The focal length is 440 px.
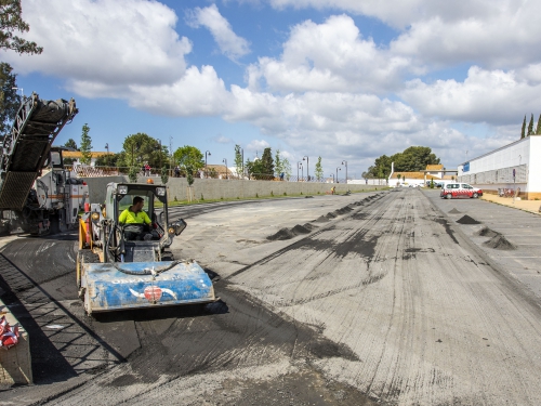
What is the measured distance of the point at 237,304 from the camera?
7.11 m

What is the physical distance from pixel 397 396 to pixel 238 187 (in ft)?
161

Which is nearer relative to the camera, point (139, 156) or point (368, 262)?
point (368, 262)

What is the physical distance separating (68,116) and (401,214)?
18269 millimetres

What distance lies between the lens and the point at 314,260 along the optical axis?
35.6ft

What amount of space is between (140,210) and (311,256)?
4.84 metres

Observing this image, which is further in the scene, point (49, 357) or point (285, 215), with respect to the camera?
point (285, 215)

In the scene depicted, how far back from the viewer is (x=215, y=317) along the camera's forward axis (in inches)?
253

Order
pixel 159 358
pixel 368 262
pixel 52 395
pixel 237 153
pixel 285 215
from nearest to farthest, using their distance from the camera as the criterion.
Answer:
pixel 52 395, pixel 159 358, pixel 368 262, pixel 285 215, pixel 237 153

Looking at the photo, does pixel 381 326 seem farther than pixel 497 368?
Yes

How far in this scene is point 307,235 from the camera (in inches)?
610

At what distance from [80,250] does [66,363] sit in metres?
3.88

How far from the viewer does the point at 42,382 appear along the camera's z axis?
4.45 m

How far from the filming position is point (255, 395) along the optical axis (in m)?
4.09

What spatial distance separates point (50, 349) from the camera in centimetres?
532

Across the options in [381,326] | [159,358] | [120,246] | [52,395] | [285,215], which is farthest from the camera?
[285,215]

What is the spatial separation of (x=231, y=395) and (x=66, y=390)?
1.57 m

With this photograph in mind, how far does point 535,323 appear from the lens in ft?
19.4

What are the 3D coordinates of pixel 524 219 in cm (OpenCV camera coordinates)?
(1267, 81, 2082)

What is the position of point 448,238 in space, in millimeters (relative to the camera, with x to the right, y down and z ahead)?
(6039, 1211, 14327)

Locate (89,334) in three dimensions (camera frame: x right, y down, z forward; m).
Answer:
(-2.32, 1.69, 5.83)

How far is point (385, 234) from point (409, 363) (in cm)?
1133

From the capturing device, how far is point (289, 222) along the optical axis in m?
20.3
